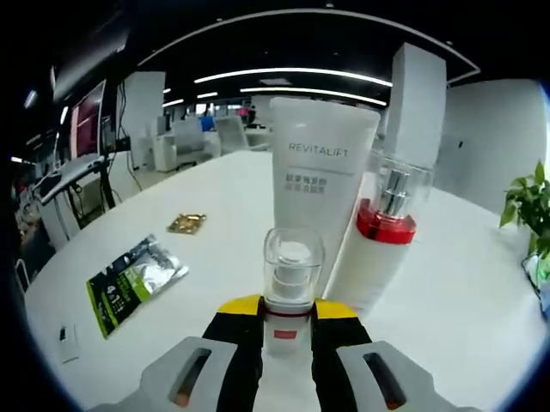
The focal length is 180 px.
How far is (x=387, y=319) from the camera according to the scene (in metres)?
0.160

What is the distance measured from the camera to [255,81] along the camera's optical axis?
12.945ft

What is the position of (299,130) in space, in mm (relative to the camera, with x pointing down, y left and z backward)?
(-44, -7, -86)

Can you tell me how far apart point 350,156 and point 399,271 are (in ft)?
0.748

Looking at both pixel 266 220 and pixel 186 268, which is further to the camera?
pixel 266 220

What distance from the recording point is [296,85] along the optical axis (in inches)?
155.17

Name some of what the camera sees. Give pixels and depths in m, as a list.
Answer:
- small pump bottle [292,283]: 0.088 m
- tall white tube [320,201]: 0.098 m
- red collar [384,238]: 0.093 m

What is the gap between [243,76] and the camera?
380.5 centimetres

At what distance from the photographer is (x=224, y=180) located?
0.500m

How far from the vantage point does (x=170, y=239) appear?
0.253m

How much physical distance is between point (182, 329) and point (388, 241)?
19.6cm

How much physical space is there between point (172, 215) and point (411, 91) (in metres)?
2.806

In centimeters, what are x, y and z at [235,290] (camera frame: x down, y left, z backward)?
(8.7, 5.8, -19.1)

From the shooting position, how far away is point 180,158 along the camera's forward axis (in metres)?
2.005

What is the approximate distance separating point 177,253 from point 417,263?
382 mm

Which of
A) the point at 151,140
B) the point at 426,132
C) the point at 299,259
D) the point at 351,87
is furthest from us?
the point at 351,87

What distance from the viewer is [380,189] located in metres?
0.095
